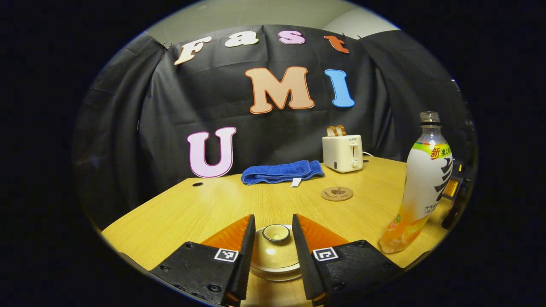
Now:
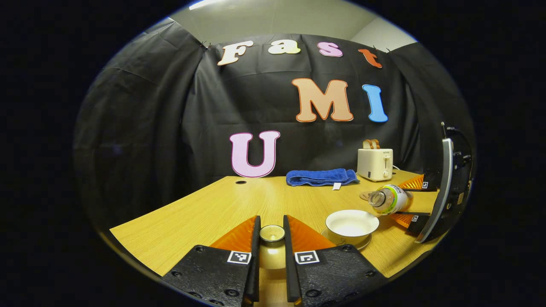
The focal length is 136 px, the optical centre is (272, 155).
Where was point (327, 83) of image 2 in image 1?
[284, 71]
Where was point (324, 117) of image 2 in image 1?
[281, 106]
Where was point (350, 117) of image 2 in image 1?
[311, 104]
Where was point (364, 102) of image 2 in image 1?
[327, 87]
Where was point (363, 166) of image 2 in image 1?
[329, 156]
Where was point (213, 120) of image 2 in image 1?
[169, 122]
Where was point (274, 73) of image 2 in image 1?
[229, 66]
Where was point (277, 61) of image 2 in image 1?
[232, 53]
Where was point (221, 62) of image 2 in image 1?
[178, 61]
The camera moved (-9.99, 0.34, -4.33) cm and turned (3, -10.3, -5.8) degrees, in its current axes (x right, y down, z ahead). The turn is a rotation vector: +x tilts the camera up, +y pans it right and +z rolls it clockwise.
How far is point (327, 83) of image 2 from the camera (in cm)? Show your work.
Same point in image 1: (284, 71)
Lens distortion: too large to triangulate
Depth ≈ 71.4 cm
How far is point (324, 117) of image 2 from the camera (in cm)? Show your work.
Same point in image 1: (281, 106)
Lens distortion: too large to triangulate
Depth ≈ 73.4 cm
